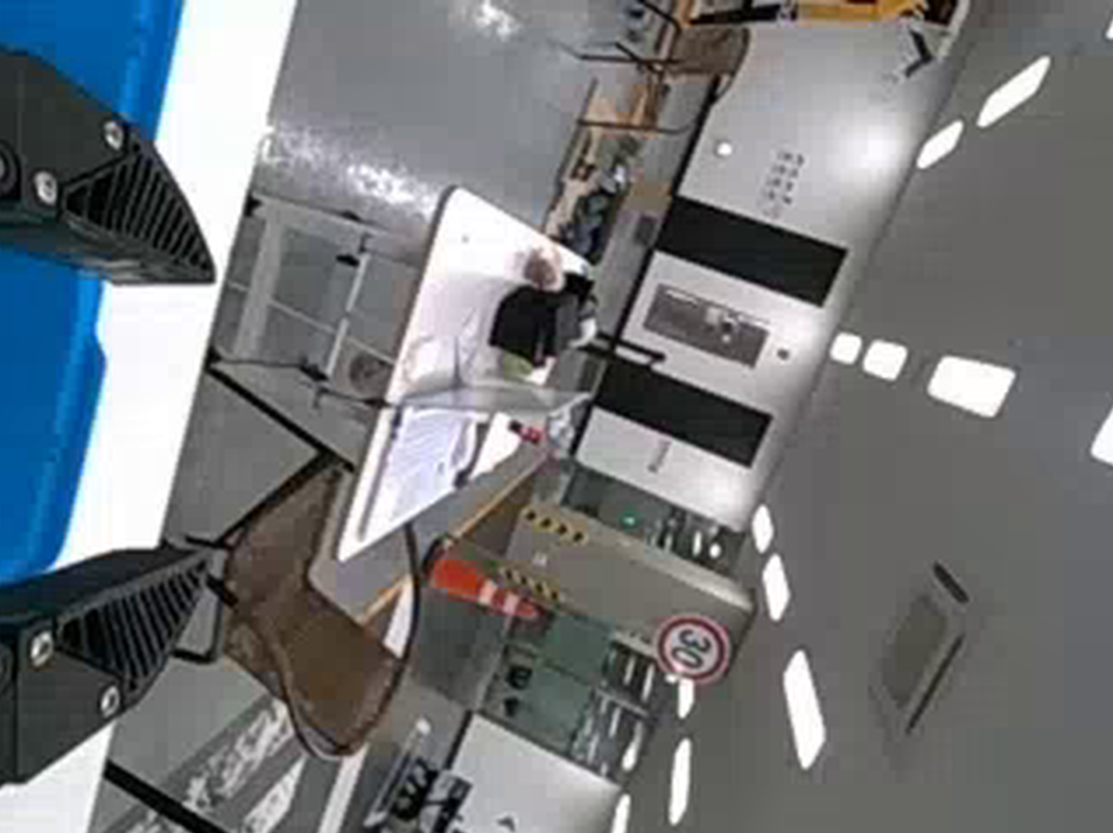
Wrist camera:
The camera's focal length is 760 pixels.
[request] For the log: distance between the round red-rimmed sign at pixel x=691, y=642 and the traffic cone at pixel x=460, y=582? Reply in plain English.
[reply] Around 1.56m, point to point.
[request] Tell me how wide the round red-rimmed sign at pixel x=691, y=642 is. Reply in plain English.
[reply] 0.47m
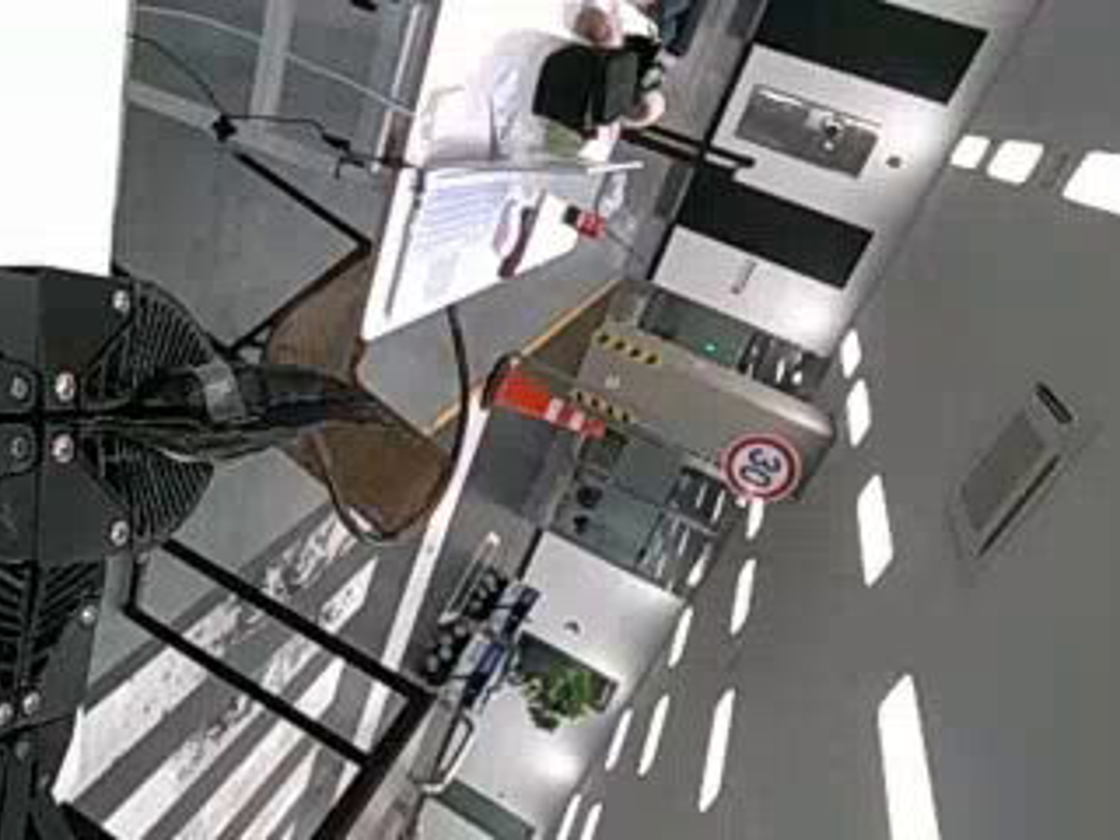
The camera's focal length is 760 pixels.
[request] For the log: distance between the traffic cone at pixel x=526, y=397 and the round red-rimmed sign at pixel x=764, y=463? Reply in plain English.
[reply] Around 1.59m, point to point.
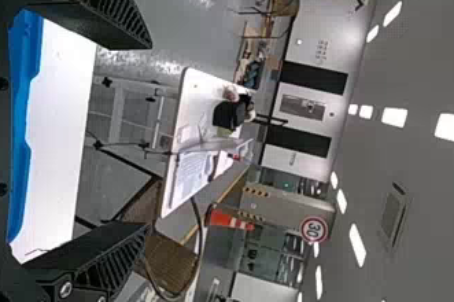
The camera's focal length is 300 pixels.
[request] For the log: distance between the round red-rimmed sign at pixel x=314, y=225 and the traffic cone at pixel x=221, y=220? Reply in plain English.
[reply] Around 1.59m, point to point.
